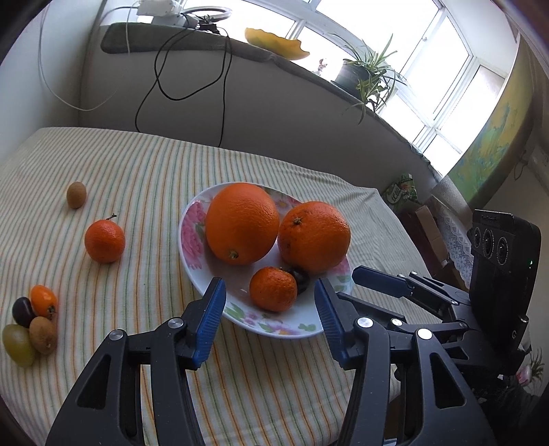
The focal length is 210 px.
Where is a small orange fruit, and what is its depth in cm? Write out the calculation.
Location: (273, 288)
Edges: (250, 281), (296, 297)
Size in the image = sqrt((296 - 250)**2 + (297 - 281)**2) = 49 px
Physical size ~ 3.8 cm
Distance from the camera = focal length * physical size / size in the image = 210 * 3.8 / 49 = 16.3 cm
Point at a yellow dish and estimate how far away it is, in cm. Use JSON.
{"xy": [283, 47], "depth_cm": 36.9}
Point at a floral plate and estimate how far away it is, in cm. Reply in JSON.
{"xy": [300, 321], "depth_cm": 15.6}
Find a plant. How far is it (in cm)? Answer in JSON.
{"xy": [376, 89], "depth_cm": 40.0}
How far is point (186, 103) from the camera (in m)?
0.405
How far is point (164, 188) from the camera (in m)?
0.217
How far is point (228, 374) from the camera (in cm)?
12.5
